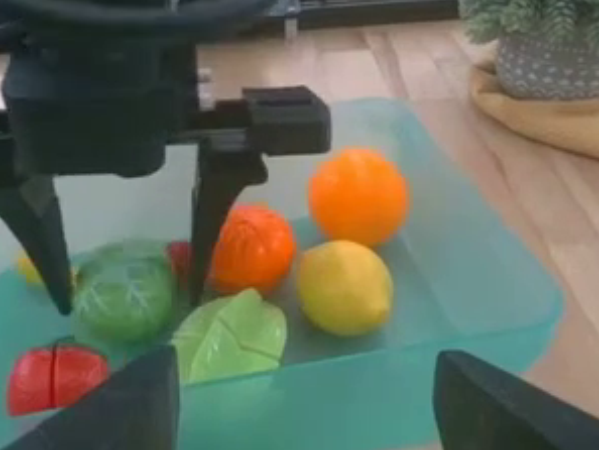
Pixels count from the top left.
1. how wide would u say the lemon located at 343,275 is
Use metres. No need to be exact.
Somewhere near 0.04 metres.
